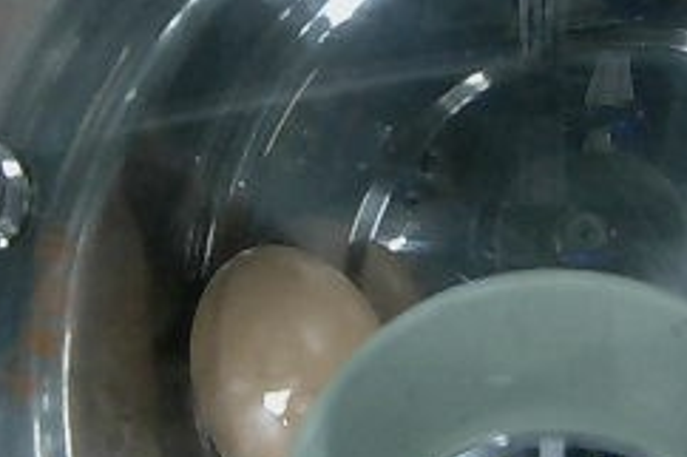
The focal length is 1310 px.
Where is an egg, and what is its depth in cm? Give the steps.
Position in the image: (276, 327)
Endpoints: (209, 439), (321, 262)
Apparent size = √((321 − 209)² + (439 − 262)²) = 209 px
Physical size ≈ 4.3 cm
Depth = focal length × physical size ÷ apparent size = 1310 × 4.3 ÷ 209 = 27.0 cm
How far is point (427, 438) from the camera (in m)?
0.152
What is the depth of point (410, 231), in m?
0.295
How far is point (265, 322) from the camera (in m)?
0.263
